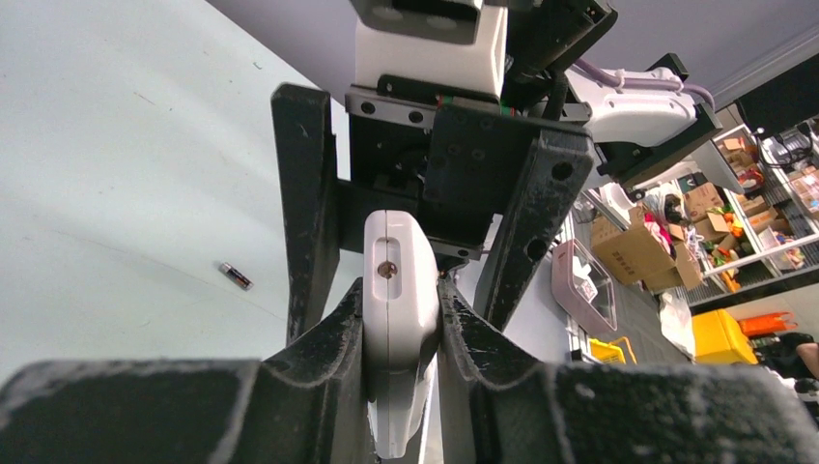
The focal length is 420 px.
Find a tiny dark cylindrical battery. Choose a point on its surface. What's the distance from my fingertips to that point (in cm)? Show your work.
Where the fingertips would meet: pixel (408, 286), depth ≈ 14.9 cm
Tiny dark cylindrical battery: pixel (226, 268), depth ≈ 48.8 cm
Ahead = object depth − fingertip depth = 48.8 − 14.9 = 33.9 cm
Right of the fingertips ≈ -21.8 cm
Down from the fingertips ≈ 2.3 cm
Distance = √(ahead² + right² + down²) = √(33.9² + (-21.8)² + 2.3²) = 40.4 cm
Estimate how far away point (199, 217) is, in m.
0.497
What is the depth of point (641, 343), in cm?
316.7
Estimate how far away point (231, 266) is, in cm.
49.7
